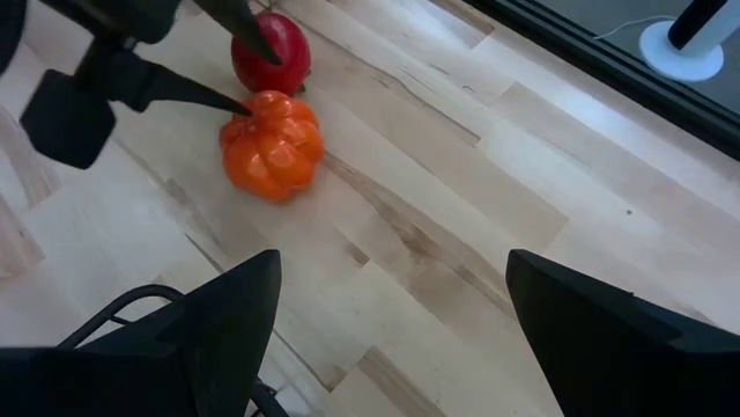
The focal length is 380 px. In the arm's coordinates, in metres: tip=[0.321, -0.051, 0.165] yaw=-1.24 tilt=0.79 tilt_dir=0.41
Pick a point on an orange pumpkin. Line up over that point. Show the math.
Orange pumpkin: pixel (271, 140)
Where the gripper would land: (401, 332)
Gap right in the image ≈ -0.087 m
Gap up in the image ≈ 0.122 m
Image right, in the arm's axes = (cos(yaw), sin(yaw)) = (cos(-1.24), sin(-1.24)) = (0.325, -0.946)
Image up, in the arm's axes = (-sin(yaw), cos(yaw)) = (0.946, 0.325)
Move = gap right × image right + gap up × image up = -0.087 × (0.325, -0.946) + 0.122 × (0.946, 0.325) = (0.087, 0.122) m
New position = tip + move = (0.321, -0.051) + (0.087, 0.122) = (0.408, 0.071) m
Length of the move = √(0.087² + 0.122²) = 0.150 m
Lined up to begin with (within 0.02 m)? 0.150 ≥ 0.02, so no
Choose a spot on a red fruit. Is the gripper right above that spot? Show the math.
Red fruit: pixel (263, 75)
Where the gripper would land: (401, 332)
Gap right in the image ≈ -0.109 m
Gap up in the image ≈ 0.201 m
Image right, in the arm's axes = (cos(yaw), sin(yaw)) = (cos(-1.24), sin(-1.24)) = (0.325, -0.946)
Image up, in the arm's axes = (-sin(yaw), cos(yaw)) = (0.946, 0.325)
Move = gap right × image right + gap up × image up = -0.109 × (0.325, -0.946) + 0.201 × (0.946, 0.325) = (0.155, 0.168) m
New position = tip + move = (0.321, -0.051) + (0.155, 0.168) = (0.476, 0.117) m
Length of the move = √(0.155² + 0.168²) = 0.229 m
Lined up (within 0.02 m)? 0.229 ≥ 0.02, so no
